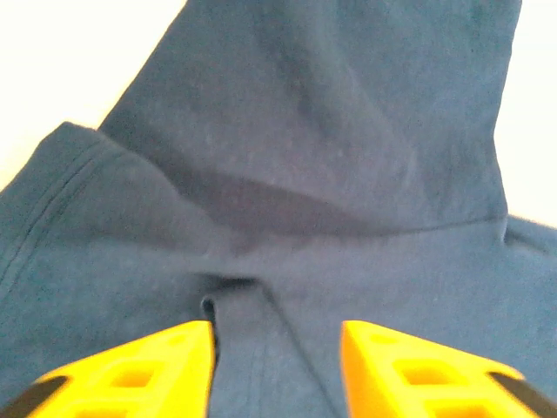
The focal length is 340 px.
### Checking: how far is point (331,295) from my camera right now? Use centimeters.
17.4 cm from the camera.

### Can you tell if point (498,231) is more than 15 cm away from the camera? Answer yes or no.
Yes

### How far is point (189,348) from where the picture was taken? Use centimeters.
Depth: 7.3 cm.

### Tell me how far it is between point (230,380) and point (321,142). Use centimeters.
Around 11.7 cm.

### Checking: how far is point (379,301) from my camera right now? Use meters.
0.185 m or so.

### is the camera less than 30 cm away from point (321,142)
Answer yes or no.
Yes

